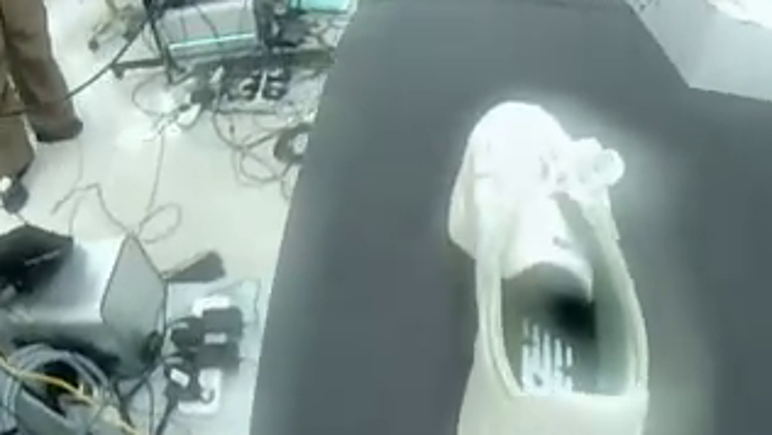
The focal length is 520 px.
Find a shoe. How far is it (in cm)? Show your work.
Location: (558, 377)
Edges: (478, 292), (635, 289)
Size in the image = √((635 − 478)² + (292 − 289)²) = 157 px
Actual size ≈ 7.8 cm
Depth = focal length × actual size ÷ size in the image = 520 × 7.8 ÷ 157 = 25.8 cm
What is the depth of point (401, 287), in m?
0.340
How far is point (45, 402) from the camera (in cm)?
76.7
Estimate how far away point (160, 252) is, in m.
1.287
